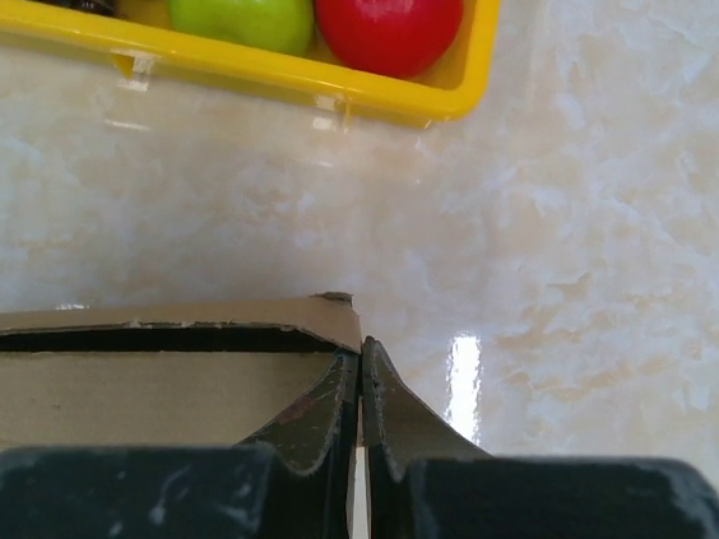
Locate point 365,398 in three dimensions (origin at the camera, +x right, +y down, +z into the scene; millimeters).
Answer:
(1, 26, 101)

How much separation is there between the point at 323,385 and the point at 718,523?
3.20 inches

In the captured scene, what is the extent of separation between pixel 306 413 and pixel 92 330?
10.3 centimetres

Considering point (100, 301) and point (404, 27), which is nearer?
point (404, 27)

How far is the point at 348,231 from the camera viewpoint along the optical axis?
0.289 m

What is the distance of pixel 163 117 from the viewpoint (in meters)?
0.291

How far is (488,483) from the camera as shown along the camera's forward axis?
0.032m

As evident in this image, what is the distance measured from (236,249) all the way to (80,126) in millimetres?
113

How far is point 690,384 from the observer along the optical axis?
28.9 cm

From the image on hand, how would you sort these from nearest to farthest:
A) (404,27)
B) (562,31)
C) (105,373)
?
(105,373) < (404,27) < (562,31)

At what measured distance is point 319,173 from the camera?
29.2cm

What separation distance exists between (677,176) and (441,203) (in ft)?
0.489

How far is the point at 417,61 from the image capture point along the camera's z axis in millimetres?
257

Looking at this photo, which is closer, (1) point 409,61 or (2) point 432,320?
(1) point 409,61

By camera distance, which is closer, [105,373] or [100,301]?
[105,373]

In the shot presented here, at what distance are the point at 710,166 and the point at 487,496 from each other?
35.2 centimetres

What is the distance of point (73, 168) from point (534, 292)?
27.4 cm

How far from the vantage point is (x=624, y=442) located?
284 millimetres

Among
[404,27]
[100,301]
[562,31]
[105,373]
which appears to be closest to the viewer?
[105,373]

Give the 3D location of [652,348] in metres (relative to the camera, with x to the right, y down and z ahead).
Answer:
(0.175, 0.047, 0.290)

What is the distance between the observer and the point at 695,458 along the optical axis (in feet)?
0.933

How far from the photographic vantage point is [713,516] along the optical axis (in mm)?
31

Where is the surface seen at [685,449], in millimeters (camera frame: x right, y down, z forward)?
(193, 107, 285)
